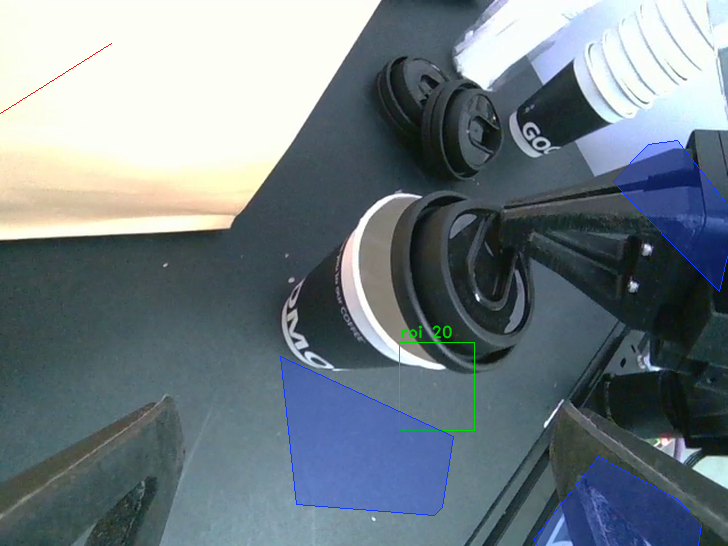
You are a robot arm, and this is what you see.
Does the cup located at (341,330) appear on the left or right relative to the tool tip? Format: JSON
{"result": "left"}
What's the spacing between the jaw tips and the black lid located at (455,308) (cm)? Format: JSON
{"result_cm": 9.6}
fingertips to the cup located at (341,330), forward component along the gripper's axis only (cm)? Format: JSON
{"result_cm": 11.4}
